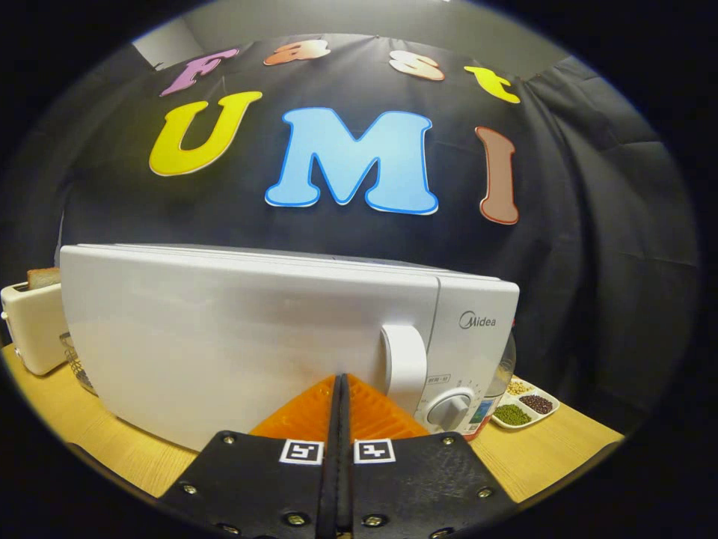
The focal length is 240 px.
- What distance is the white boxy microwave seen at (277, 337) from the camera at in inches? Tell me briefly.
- Roughly 4.8 inches from the viewpoint.
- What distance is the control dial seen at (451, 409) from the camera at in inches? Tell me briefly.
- Roughly 5.6 inches from the viewpoint.
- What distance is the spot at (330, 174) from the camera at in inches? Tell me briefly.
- Roughly 17.7 inches from the viewpoint.
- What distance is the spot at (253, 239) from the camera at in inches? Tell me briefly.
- Roughly 17.5 inches from the viewpoint.
